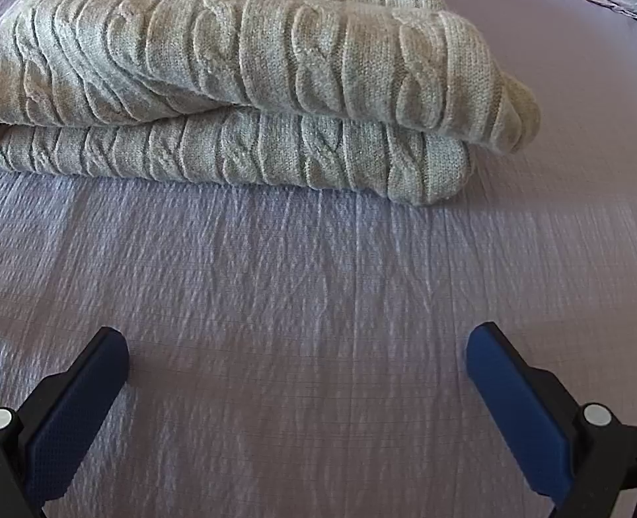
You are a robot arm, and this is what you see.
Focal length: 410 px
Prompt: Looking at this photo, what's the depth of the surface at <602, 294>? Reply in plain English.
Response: The surface at <602, 294> is at a depth of 13 centimeters.

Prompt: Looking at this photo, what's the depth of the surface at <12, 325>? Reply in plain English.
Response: The surface at <12, 325> is at a depth of 11 centimeters.

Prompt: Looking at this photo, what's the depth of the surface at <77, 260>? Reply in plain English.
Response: The surface at <77, 260> is at a depth of 13 centimeters.

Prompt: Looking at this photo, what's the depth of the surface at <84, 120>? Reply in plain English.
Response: The surface at <84, 120> is at a depth of 12 centimeters.

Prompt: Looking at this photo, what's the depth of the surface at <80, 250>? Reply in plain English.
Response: The surface at <80, 250> is at a depth of 13 centimeters.

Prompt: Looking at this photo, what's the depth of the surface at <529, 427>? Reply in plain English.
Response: The surface at <529, 427> is at a depth of 8 centimeters.

